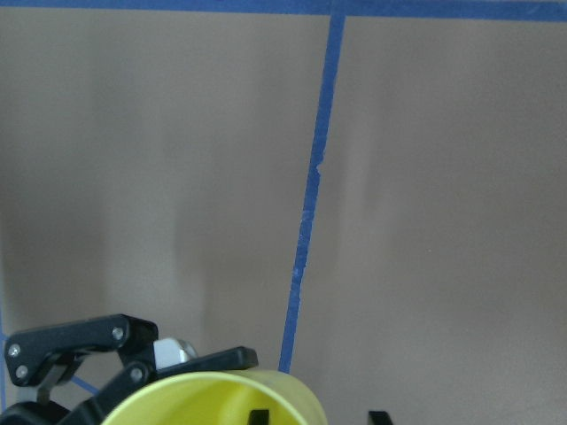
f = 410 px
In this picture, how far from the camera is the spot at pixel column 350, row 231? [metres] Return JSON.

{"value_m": 0.28}

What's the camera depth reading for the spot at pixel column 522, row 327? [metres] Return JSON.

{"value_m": 0.25}

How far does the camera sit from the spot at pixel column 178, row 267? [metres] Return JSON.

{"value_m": 0.36}

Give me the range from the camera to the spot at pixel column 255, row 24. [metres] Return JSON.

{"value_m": 0.29}

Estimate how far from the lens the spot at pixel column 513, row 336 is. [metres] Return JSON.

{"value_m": 0.25}

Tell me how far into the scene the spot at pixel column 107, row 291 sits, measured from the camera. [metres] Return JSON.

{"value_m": 0.41}

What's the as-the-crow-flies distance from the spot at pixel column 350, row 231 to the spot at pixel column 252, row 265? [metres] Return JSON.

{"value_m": 0.09}

